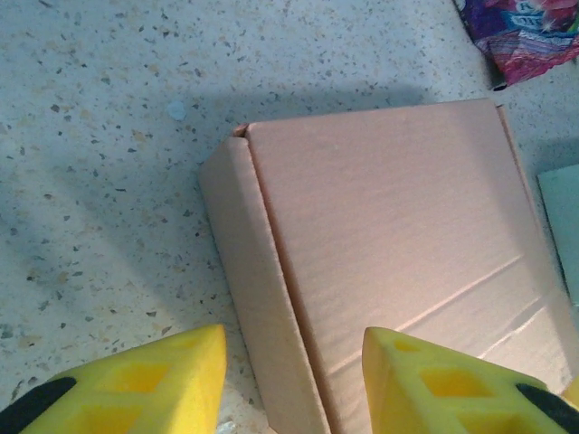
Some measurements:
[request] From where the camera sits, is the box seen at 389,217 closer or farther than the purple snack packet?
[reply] closer
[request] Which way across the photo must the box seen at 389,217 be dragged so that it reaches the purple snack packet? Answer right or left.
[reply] right
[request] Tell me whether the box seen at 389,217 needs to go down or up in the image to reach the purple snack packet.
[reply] up
